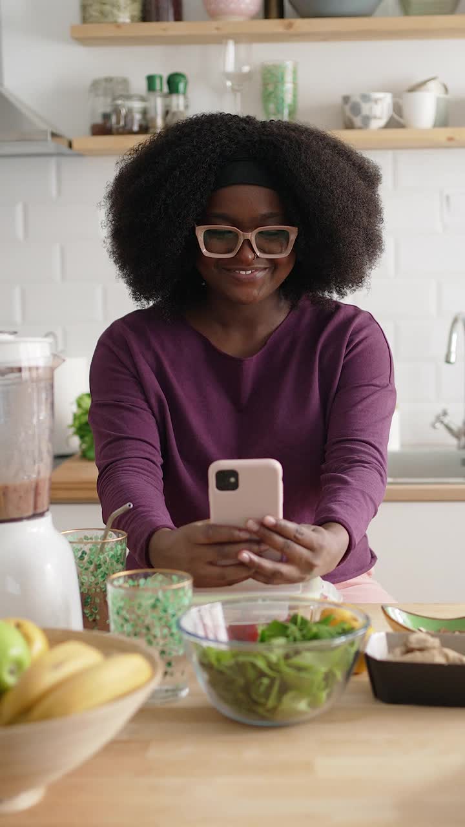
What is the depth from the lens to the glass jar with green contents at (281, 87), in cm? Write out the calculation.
Edge pixels: (281, 61), (281, 120)
Physical size across the view ≈ 17.0 cm
Size in pixels = 120 − 61 = 59 px
Focal length ≈ 940 px
Distance = focal length × physical size ÷ size in pixels = 940 × 17.0 ÷ 59 = 270.8 cm
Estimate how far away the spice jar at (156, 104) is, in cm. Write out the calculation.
Edge pixels: (154, 74), (156, 133)
Physical size across the view ≈ 17.2 cm
Size in pixels = √((156 − 154)² + (133 − 74)²) = 59 px
Distance = focal length × physical size ÷ size in pixels = 940 × 17.2 ÷ 59 = 274.0 cm
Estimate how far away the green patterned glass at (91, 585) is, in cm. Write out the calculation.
Edge pixels: (95, 529), (95, 629)
Physical size across the view ≈ 12.0 cm
Size in pixels = 629 − 529 = 100 px
Distance = focal length × physical size ÷ size in pixels = 940 × 12.0 ÷ 100 = 112.8 cm
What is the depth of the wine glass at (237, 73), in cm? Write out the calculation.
Edge pixels: (237, 43), (237, 113)
Physical size across the view ≈ 20.4 cm
Size in pixels = 113 − 43 = 70 px
Distance = focal length × physical size ÷ size in pixels = 940 × 20.4 ÷ 70 = 273.9 cm
